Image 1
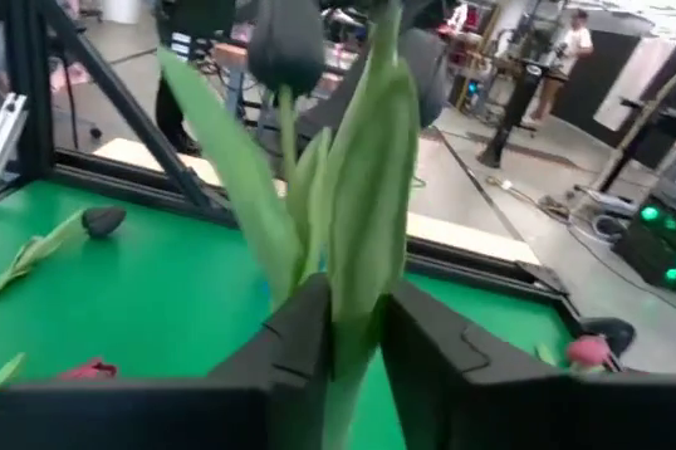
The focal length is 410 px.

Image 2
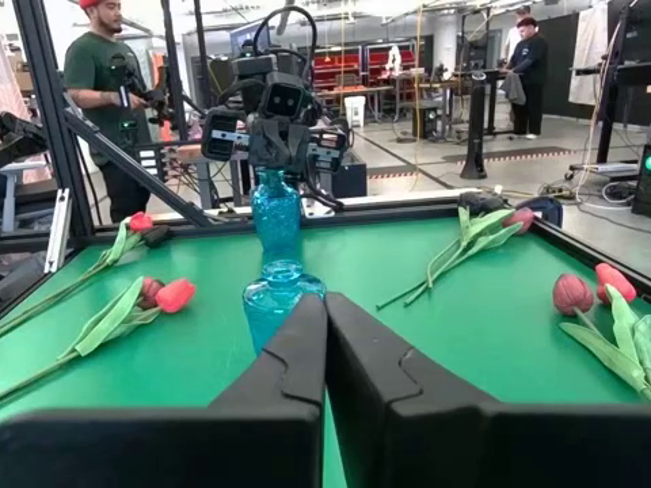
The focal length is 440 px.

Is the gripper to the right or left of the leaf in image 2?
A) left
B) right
A
